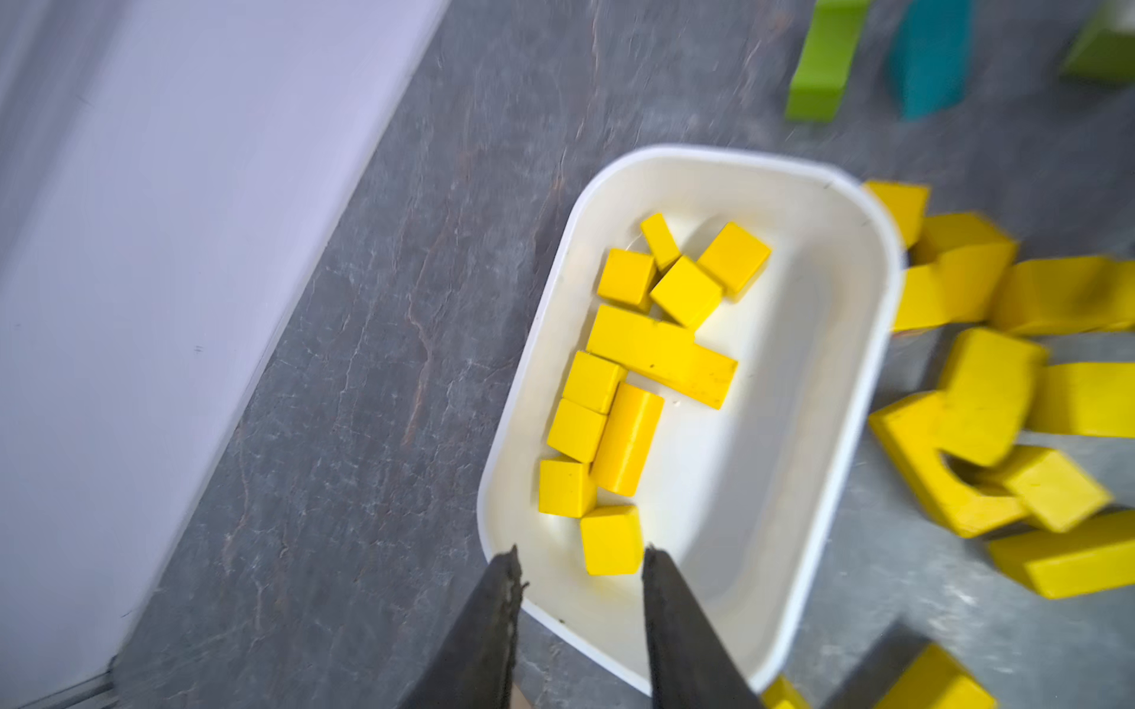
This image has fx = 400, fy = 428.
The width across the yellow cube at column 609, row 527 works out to 4 cm.
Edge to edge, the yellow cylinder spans 3 cm.
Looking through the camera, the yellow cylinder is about 24 cm away.
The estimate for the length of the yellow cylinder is 6 cm.
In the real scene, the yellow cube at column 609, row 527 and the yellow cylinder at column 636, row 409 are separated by 7 cm, point to point.
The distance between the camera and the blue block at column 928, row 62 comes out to 22 cm.
